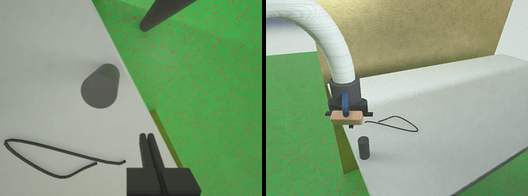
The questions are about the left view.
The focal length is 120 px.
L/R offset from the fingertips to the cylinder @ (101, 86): 0.04 metres left
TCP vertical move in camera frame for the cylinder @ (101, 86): Up
